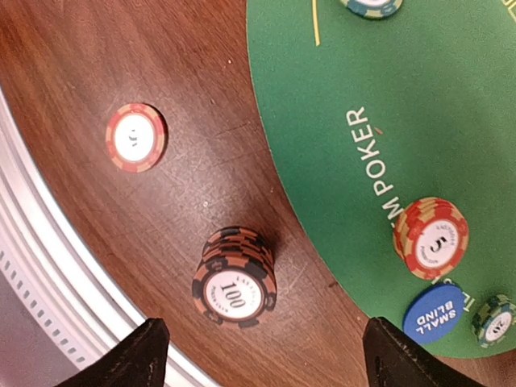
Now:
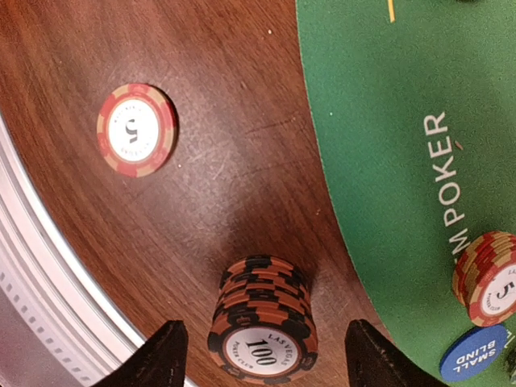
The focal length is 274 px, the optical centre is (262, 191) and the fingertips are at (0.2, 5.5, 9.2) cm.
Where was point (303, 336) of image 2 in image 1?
[262, 277]
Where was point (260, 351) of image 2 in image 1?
[232, 293]
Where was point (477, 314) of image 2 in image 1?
[415, 265]
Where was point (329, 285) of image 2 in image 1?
[288, 249]
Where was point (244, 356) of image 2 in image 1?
[220, 300]
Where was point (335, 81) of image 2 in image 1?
[276, 93]
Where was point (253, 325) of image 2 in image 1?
[224, 269]
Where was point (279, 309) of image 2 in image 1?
[242, 256]
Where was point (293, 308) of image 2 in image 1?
[254, 256]
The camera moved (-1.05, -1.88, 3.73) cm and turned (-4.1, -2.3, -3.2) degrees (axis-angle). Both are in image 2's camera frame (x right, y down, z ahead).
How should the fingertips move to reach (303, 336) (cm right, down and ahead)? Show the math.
In image 1: (262, 277)
Lens distortion: too large to triangulate
Depth ≈ 8.0 cm
Right of the camera ≈ 1.4 cm
Down from the camera ≈ 4.7 cm
From the fingertips = (right, down, depth) - fingertips = (1.4, 4.7, 8.0) - (0.2, 5.5, 9.2) = (1.2, -0.8, -1.2) cm
Between the fingers? maybe
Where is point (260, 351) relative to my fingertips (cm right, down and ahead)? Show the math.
In image 1: (232, 293)
Lens distortion: too large to triangulate
Depth ≈ 8.4 cm
Right of the camera ≈ 0.0 cm
Down from the camera ≈ 5.5 cm
From the fingertips = (right, down, depth) - fingertips = (0.0, 5.5, 8.4) - (0.2, 5.5, 9.2) = (-0.2, 0.0, -0.8) cm
Between the fingers? yes
